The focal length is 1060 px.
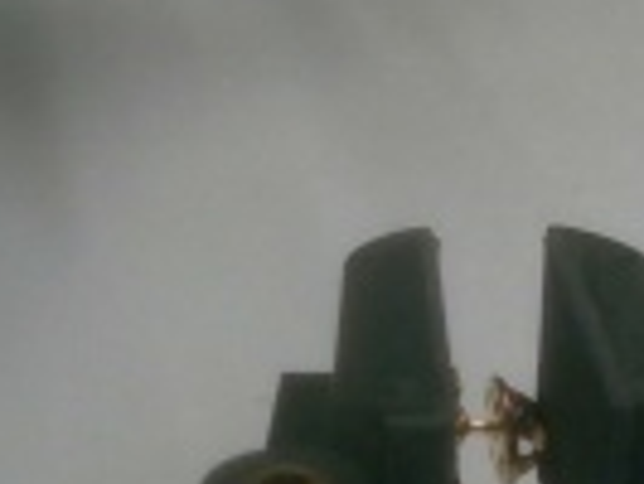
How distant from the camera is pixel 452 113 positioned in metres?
0.26

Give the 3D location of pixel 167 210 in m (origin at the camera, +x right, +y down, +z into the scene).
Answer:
(-0.035, -0.007, 0.245)

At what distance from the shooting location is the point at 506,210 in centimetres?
24.0

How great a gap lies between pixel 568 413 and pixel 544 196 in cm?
16.0

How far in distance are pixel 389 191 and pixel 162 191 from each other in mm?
53

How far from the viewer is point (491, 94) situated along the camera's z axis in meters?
0.27

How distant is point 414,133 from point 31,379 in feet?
0.35

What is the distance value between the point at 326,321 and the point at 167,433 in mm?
40

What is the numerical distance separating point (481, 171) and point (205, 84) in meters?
0.08

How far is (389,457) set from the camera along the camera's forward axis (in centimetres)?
7.5

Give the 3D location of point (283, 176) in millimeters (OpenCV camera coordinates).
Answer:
(-9, -15, 250)

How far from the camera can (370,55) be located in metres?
0.28

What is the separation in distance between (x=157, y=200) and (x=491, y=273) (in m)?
0.08

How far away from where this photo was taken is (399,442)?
0.07m

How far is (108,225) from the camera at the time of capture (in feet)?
0.80

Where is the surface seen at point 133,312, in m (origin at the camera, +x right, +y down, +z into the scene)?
(-0.039, 0.015, 0.226)

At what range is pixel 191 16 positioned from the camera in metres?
0.29

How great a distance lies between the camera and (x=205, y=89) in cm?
27.3
